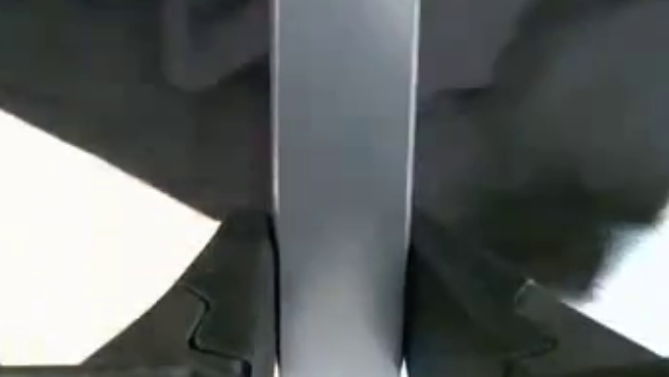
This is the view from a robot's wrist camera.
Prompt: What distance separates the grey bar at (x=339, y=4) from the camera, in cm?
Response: 7.6

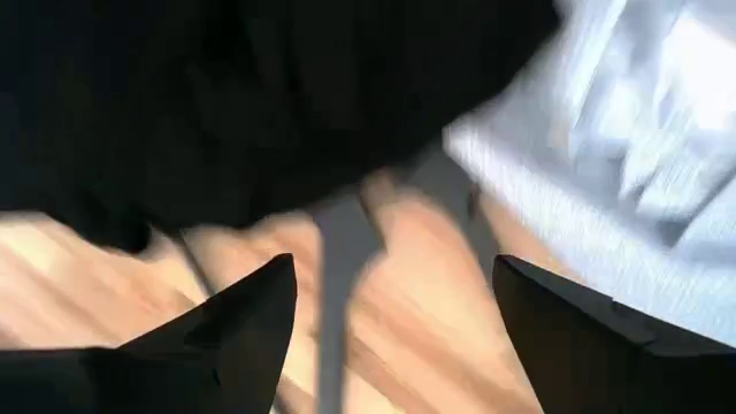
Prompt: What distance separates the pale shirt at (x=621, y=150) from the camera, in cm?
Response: 17.9

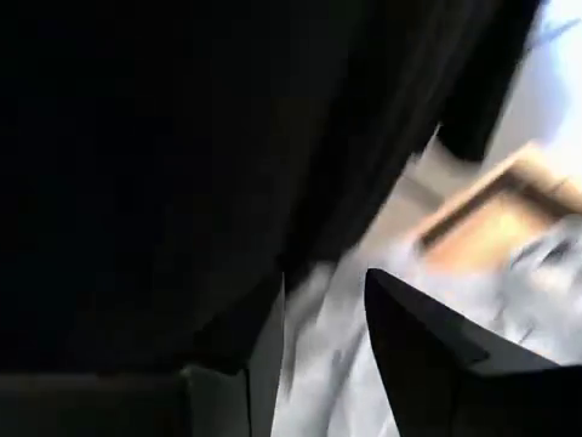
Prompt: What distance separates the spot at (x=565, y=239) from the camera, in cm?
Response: 61.3

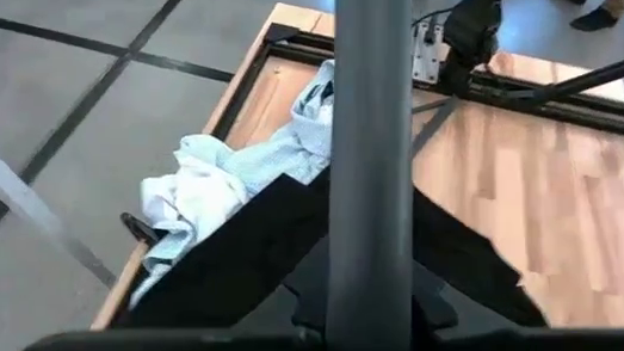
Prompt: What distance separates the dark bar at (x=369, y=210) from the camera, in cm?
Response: 5.9

